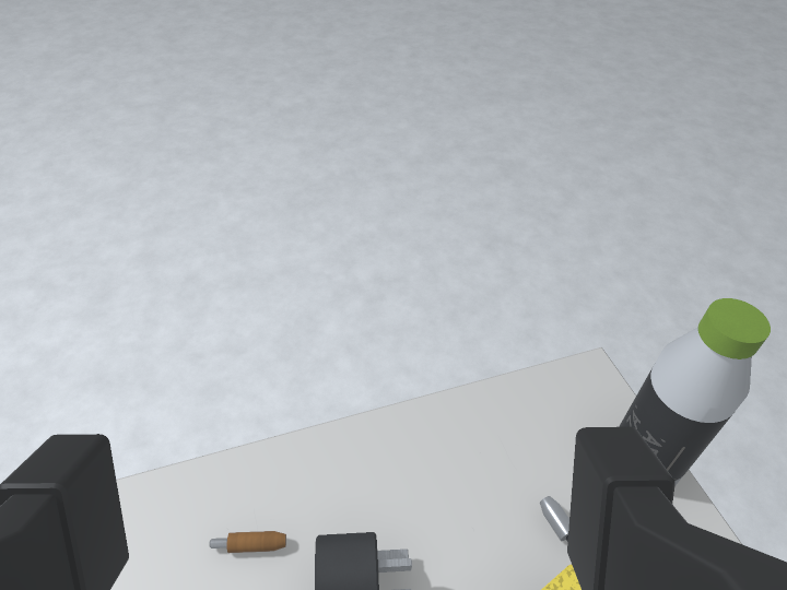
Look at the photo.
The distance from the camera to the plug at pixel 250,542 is 361 millimeters.
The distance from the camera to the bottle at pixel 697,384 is 326 millimeters.
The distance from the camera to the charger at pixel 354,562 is 329 millimeters.
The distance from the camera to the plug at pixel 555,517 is 377 millimeters.
